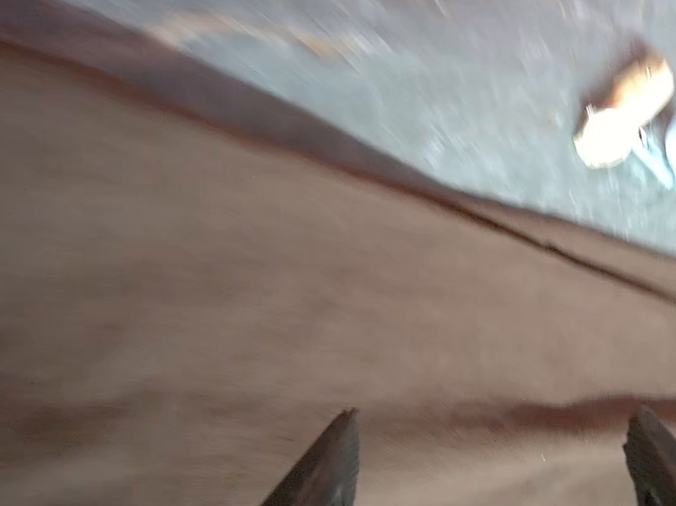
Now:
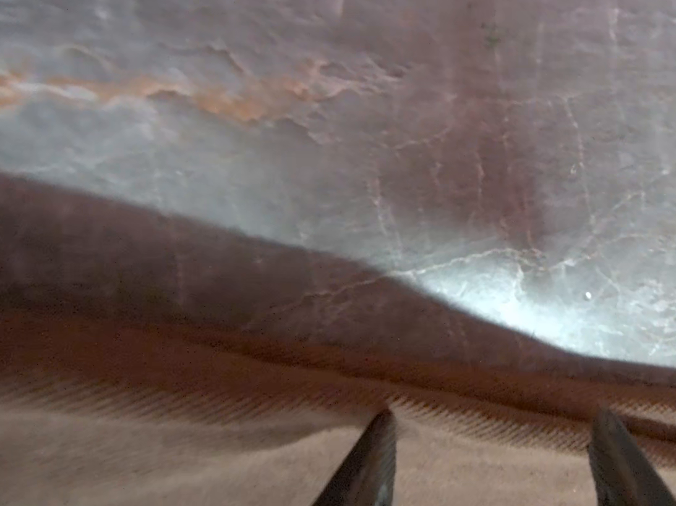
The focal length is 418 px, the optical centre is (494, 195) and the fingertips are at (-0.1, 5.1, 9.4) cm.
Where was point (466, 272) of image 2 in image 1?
[417, 143]
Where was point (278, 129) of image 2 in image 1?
[339, 62]
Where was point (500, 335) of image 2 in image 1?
[431, 178]
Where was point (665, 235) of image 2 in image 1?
[503, 135]
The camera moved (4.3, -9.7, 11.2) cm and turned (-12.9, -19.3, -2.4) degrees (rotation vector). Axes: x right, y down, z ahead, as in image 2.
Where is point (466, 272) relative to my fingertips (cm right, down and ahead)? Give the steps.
Same point in image 1: (417, 143)
Lens distortion: small
Without the rotation = (417, 143) rotated by (12.9, 19.3, 2.4) degrees = (564, 42)
Shift in y = 42 - 272 = -230 px
Pixels from centre = 42 - 195 = -153 px
Depth = (focal length · move down - pixels from centre · move ahead) / shift = (418 · (-9.7) - (-153) · 11.2) / (-230) = (-4054.6 - (-1713.6)) / (-230) = -2341 / (-230) = 10.2 cm
Right of the camera ≈ -0.7 cm
Down from the camera ≈ 1.7 cm
From the fingertips = (right, down, depth) - fingertips = (-0.7, 1.7, 10.2) - (-0.1, 5.1, 9.4) = (-0.6, -3.4, 0.8) cm
Between the fingers? no
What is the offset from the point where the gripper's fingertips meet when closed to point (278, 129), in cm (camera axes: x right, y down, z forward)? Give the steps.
Same point in image 1: (339, 62)
Lens distortion: small
Without the rotation = (339, 62) rotated by (12.9, 19.3, 2.4) degrees = (487, -43)
Shift in x = 487 - 278 = 209 px
Pixels from centre = 487 - 494 = -7 px
Depth = (focal length · move right - pixels from centre · move ahead) / shift = (418 · 4.3 - (-7) · 11.2) / 209 = (1797.4 - (-78.4)) / 209 = 1875.8 / 209 = 9.0 cm
Right of the camera = (x - centre x) · depth / focal length = (278 - 494) · 9.0 / 418 = -4.7 cm
Down from the camera = (y - centre y) · depth / focal length = (129 - 195) · 9.0 / 418 = -1.4 cm
From the fingertips = (right, down, depth) - fingertips = (-4.7, -1.4, 9.0) - (-0.1, 5.1, 9.4) = (-4.6, -6.5, -0.4) cm
Between the fingers? no
